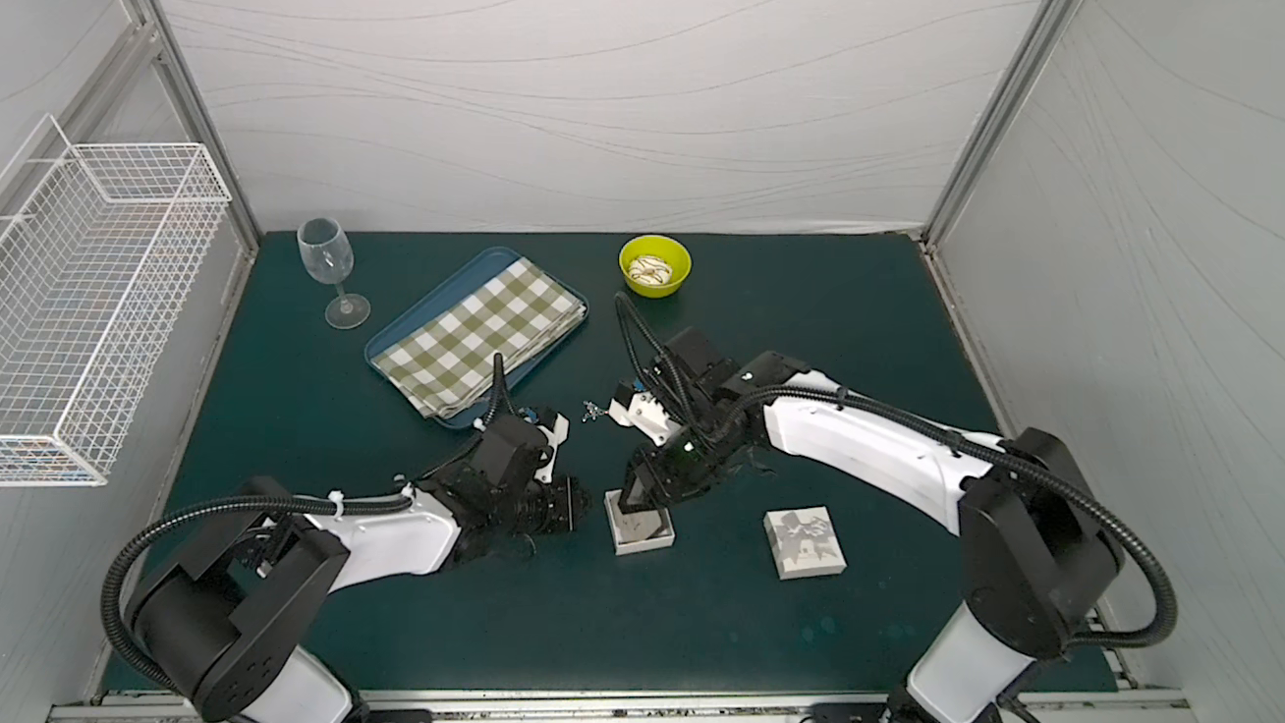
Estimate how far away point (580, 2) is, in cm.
93.8
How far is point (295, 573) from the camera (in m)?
0.461
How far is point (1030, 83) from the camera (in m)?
1.018
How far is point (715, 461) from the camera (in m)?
0.733
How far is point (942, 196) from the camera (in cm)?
121.0
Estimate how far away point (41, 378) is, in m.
0.677
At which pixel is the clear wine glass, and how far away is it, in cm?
(324, 249), 99.7 cm
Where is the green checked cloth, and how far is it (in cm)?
(443, 367), 105.9 cm
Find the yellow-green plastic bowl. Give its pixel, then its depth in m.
(676, 254), 1.165 m
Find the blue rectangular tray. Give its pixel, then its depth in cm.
(442, 302), 114.1 cm
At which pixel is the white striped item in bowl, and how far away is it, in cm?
(649, 269), 115.4 cm
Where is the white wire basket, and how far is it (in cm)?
(32, 348), 70.0 cm
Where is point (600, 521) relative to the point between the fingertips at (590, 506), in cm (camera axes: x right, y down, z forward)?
1.3, 2.3, 1.6
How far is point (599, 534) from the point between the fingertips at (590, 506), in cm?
4.1
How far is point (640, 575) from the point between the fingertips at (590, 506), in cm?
10.0
